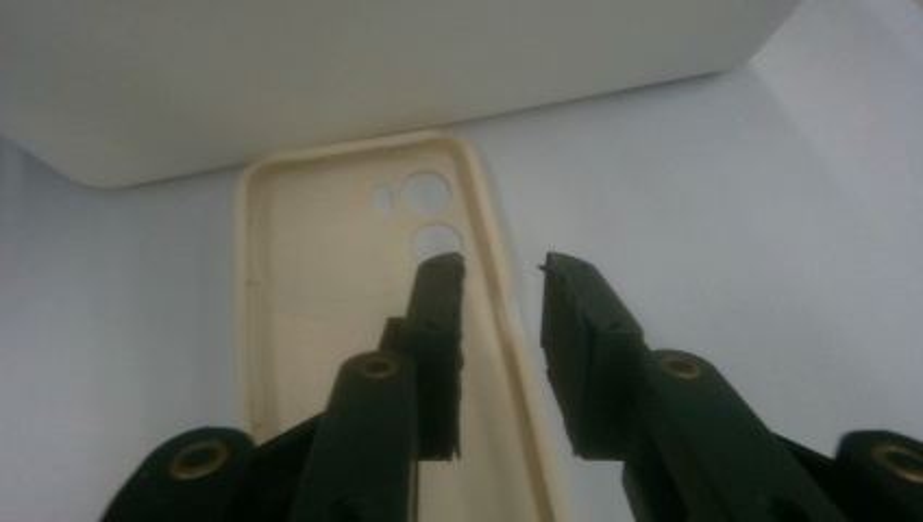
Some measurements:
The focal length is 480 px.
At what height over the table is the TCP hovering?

4 cm.

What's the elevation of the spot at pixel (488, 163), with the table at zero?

0 cm.

